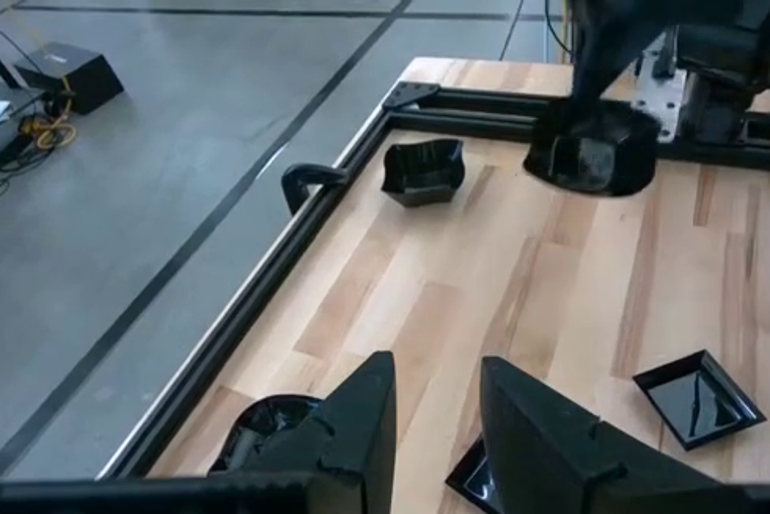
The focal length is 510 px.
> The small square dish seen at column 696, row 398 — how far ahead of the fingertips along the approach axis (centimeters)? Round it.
Roughly 22 cm.
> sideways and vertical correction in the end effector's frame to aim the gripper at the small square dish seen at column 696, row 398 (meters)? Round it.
Right by 0.21 m / down by 0.15 m.
